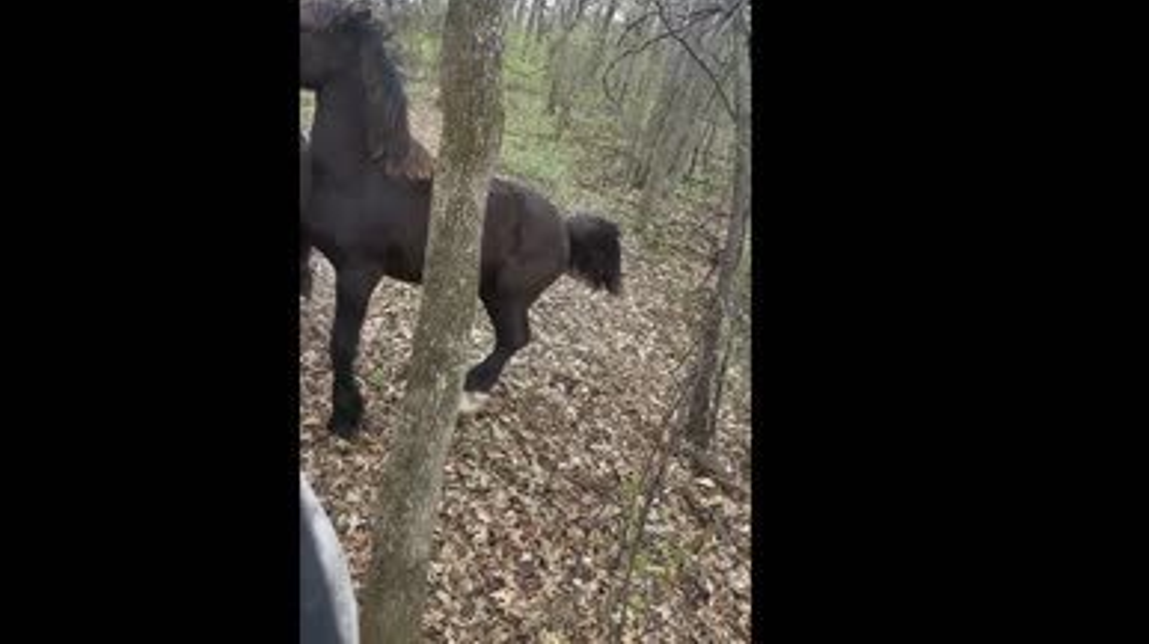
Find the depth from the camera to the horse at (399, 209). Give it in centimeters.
I'd say 490.9 centimeters.

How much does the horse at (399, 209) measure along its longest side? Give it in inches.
It comes to about 78.8 inches.

